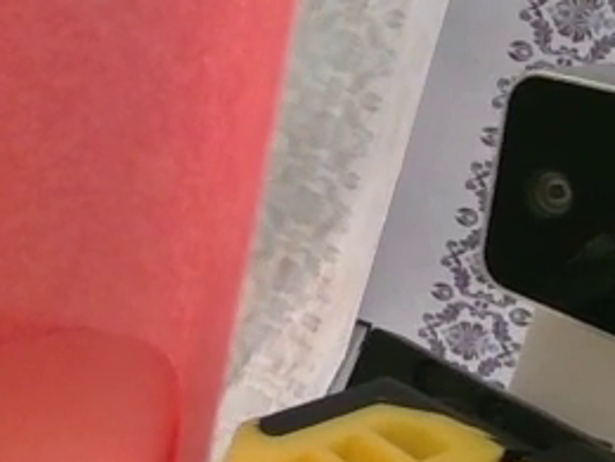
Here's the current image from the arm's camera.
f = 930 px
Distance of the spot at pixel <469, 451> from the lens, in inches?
5.2 in

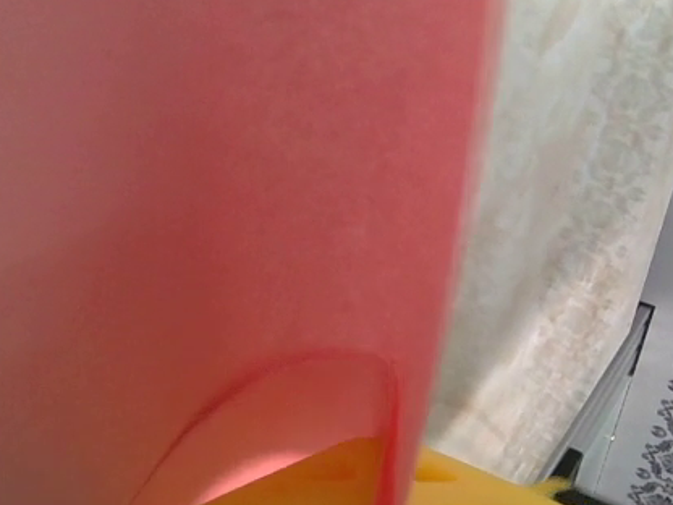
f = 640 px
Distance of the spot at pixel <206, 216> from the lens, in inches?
3.4 in

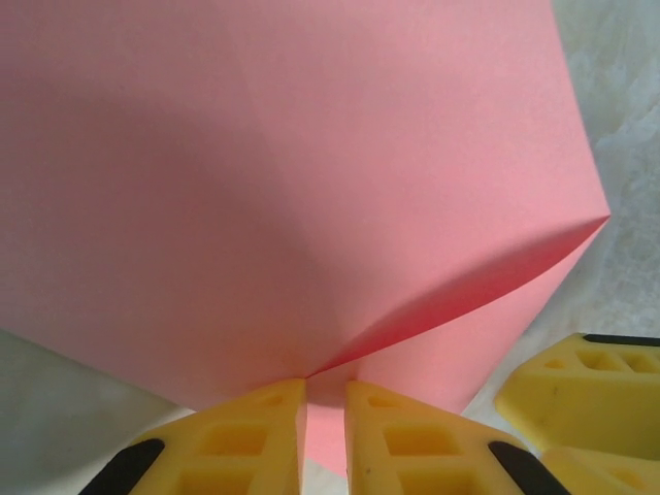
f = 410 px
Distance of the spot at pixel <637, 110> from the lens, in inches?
8.3 in

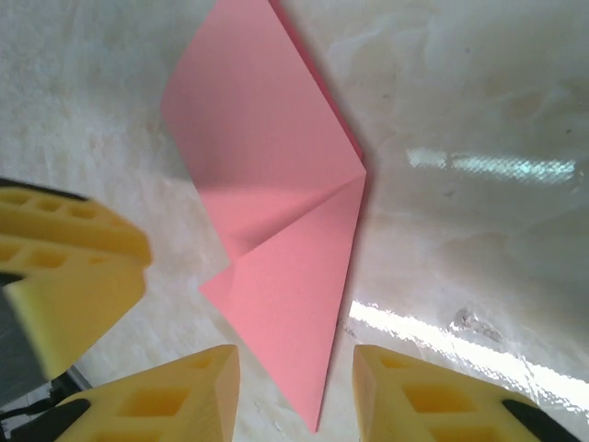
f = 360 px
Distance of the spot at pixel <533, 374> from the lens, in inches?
4.2 in

